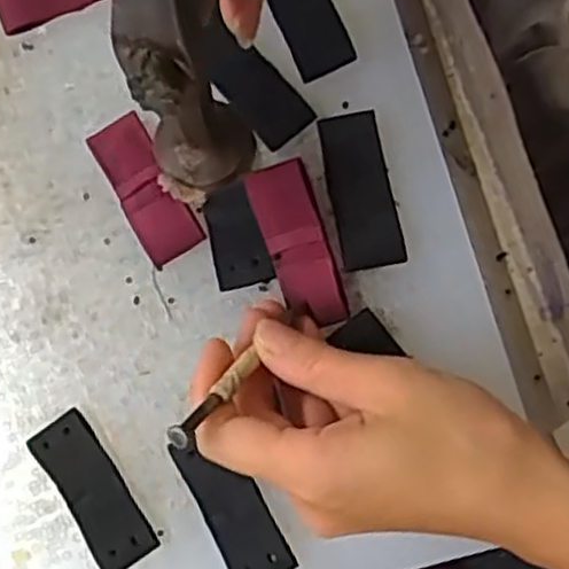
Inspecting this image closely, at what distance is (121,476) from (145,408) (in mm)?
30

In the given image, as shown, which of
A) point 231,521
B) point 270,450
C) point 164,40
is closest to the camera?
point 164,40

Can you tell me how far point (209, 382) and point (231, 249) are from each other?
0.075 m

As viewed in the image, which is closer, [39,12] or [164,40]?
[164,40]

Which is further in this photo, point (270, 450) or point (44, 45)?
point (44, 45)

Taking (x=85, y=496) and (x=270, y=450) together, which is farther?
(x=85, y=496)

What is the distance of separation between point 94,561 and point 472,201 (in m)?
0.222

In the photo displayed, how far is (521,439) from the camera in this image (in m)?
0.258

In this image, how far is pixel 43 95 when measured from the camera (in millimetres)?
376

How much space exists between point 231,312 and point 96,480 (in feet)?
0.289

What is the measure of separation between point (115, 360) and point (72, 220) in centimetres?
6.5

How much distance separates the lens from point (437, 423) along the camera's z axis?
265mm

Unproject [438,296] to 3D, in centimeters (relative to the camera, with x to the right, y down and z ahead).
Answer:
(6.4, 0.5, 33.9)

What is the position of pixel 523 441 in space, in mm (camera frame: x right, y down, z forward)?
(76, 50, 258)

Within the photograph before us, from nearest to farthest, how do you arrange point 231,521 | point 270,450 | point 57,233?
point 270,450, point 231,521, point 57,233

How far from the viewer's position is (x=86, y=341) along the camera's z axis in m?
0.355

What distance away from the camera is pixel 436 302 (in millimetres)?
339

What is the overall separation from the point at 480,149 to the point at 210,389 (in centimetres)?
16.9

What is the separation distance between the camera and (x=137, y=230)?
1.165 feet

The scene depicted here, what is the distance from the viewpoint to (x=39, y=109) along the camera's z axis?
0.376m

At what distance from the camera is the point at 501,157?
0.369m

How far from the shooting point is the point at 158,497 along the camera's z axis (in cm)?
34.1

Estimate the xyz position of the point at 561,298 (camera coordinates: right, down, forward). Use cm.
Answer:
(12.1, 0.6, 35.7)
